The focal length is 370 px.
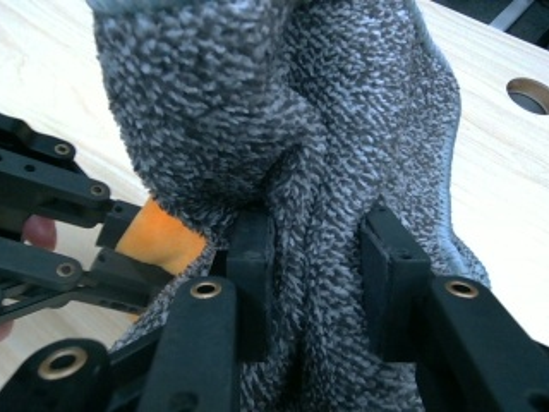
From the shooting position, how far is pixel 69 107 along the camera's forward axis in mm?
294

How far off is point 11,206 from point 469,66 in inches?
15.21

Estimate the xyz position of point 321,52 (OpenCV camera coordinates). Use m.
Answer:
(0.011, -0.036, 0.087)

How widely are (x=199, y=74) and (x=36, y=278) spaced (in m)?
0.094

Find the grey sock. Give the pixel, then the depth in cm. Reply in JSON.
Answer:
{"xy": [321, 129], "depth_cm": 8.5}

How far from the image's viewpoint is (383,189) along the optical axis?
9.3 centimetres

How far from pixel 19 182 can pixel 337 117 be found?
12.4cm

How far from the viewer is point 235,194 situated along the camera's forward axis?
8.8 centimetres

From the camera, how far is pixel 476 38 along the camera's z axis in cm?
38.4

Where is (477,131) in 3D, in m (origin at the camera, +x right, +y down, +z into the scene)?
(0.172, -0.063, 0.312)

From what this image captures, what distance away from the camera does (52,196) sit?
14.8 centimetres

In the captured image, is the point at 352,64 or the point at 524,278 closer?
the point at 352,64

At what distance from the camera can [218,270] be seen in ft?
0.264

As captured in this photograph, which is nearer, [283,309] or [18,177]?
[283,309]

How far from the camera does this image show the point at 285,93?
0.078 m

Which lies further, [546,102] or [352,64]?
[546,102]

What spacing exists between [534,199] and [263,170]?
0.917 ft

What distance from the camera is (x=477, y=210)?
0.885ft
